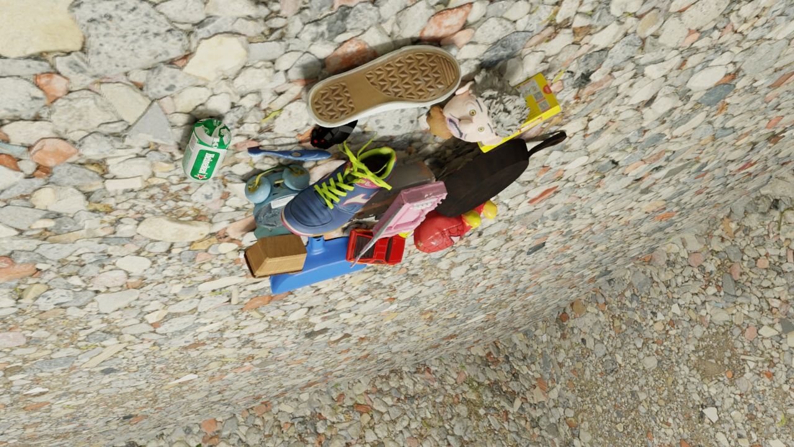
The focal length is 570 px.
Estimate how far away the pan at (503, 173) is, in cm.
116.8
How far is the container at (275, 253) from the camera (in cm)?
111.6
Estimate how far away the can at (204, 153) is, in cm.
81.5
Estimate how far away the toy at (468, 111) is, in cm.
94.8
